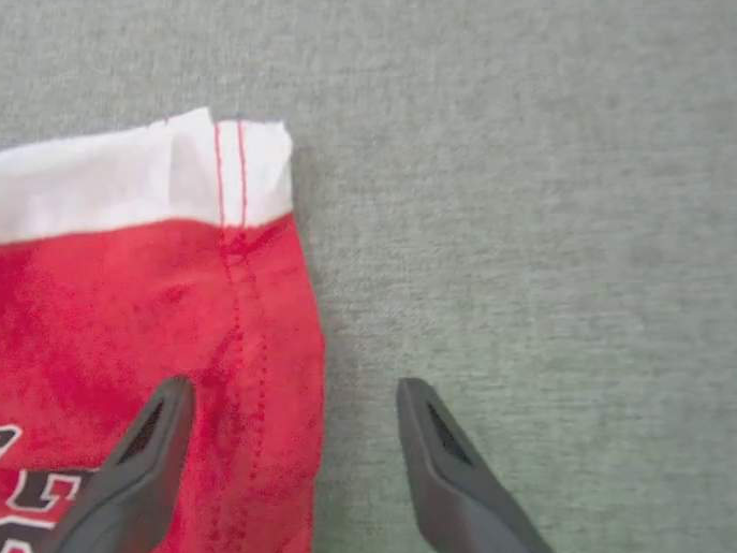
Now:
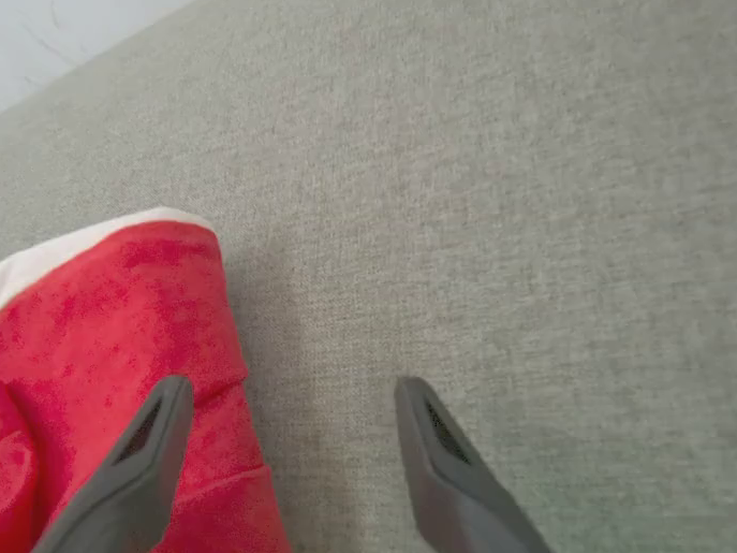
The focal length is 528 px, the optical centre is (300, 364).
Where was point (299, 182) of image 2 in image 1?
[3, 14]
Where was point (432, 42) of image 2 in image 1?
out of view
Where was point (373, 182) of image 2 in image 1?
[75, 25]
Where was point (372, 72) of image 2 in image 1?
out of view
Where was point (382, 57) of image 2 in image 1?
out of view
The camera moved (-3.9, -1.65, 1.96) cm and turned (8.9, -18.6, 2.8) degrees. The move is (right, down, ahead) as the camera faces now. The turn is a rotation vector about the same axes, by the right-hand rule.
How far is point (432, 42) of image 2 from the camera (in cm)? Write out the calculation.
Match in image 1: out of view, so can't triangulate
Depth by eye ≈ 18.1 cm
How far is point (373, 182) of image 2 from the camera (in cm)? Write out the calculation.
Match in image 1: (75, 25)
Lens distortion: small
With the camera's turn undone = (75, 25) rotated by (-8.9, 18.6, -2.8) degrees = (256, 157)
Disparity in x = 256 − 373 = -117 px
Pixels from centre = 256 − 300 = -44 px
Depth = (focal length × move right − pixels from centre × move ahead) / disparity = (528 × (-3.9) − (-44) × 1.96) / (-117) = (-2059.2 − (-86.24)) / (-117) = -1972.96 / (-117) = 16.9 cm
